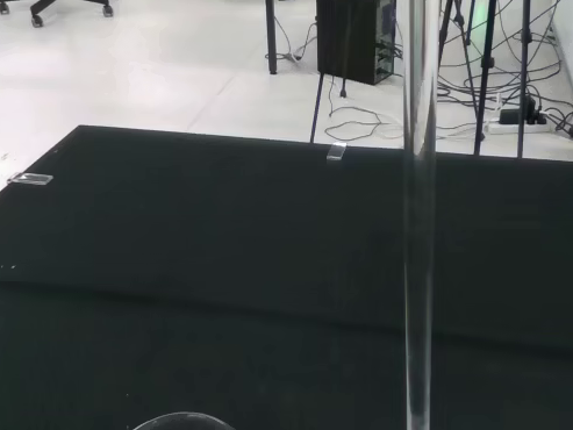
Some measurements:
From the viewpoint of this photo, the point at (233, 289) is 62.9 centimeters away.
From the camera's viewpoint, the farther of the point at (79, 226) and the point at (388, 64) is the point at (388, 64).
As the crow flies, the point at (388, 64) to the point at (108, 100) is 117.0 centimeters.
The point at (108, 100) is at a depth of 290.8 centimeters.
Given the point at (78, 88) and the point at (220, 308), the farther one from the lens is the point at (78, 88).
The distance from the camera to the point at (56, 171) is 83.2 centimeters.
